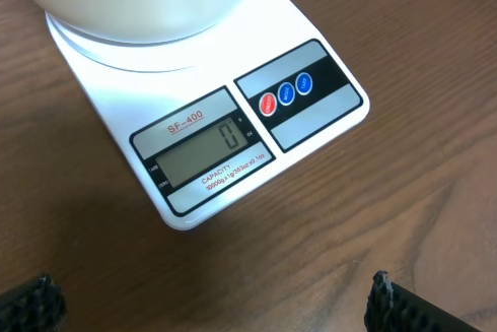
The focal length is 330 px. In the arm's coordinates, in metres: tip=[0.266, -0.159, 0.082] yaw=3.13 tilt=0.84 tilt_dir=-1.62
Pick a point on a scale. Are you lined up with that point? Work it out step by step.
Scale: pixel (194, 82)
Where the gripper would land if lowered vertically: (208, 307)
Error right in the image ≈ -0.011 m
Error up in the image ≈ 0.127 m
Image right, in the arm's axes = (cos(yaw), sin(yaw)) = (cos(3.13), sin(3.13)) = (-1.000, 0.012)
Image up, in the arm's axes = (-sin(yaw), cos(yaw)) = (-0.012, -1.000)
Move = error right × image right + error up × image up = -0.011 × (-1.000, 0.012) + 0.127 × (-0.012, -1.000) = (0.009, -0.127) m
New position = tip + move = (0.266, -0.159) + (0.009, -0.127) = (0.275, -0.286) m
Length of the move = √(0.009² + (-0.127)²) = 0.127 m
Lined up (within 0.02 m)? 0.127 ≥ 0.02, so no
